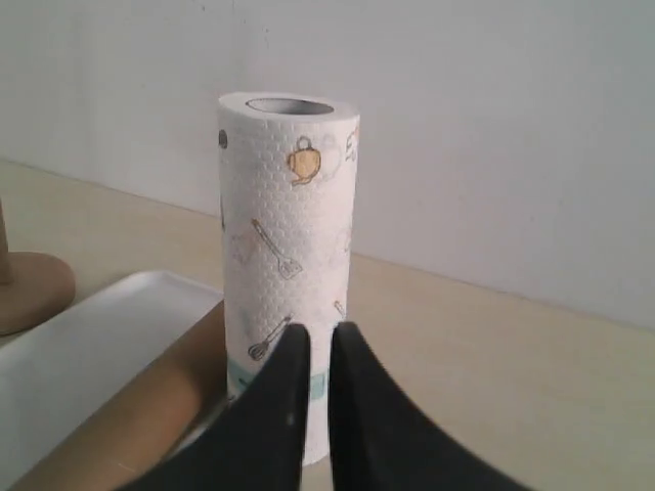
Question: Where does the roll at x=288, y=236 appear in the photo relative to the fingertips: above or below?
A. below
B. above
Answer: B

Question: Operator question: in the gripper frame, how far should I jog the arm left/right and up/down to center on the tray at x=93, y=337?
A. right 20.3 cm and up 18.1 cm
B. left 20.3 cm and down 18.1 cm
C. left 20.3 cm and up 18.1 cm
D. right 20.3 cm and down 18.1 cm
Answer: B

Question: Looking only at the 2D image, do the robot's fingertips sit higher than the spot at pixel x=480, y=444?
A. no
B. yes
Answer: B

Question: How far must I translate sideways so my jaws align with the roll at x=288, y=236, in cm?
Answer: Left 1.9 cm

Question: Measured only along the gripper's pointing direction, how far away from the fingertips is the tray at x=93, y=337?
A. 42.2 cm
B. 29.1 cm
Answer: B

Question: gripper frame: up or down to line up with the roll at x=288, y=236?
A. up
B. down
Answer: B

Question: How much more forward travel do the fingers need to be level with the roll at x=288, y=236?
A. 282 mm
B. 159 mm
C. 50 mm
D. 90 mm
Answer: B

